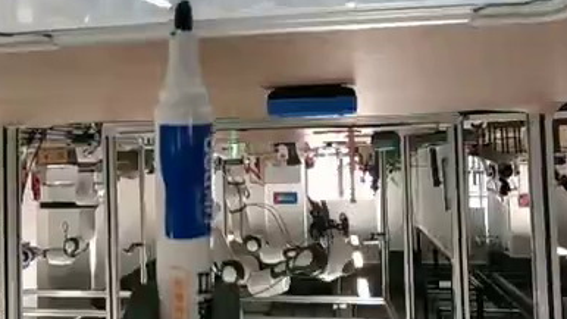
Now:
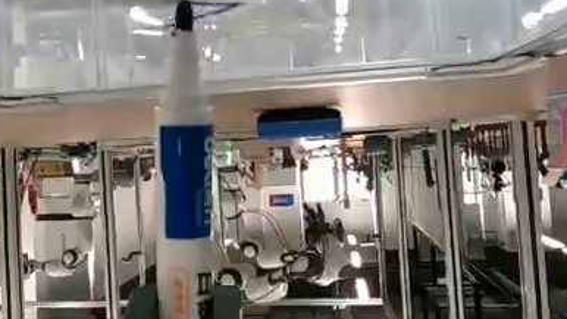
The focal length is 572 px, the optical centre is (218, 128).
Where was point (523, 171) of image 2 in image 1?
[539, 165]
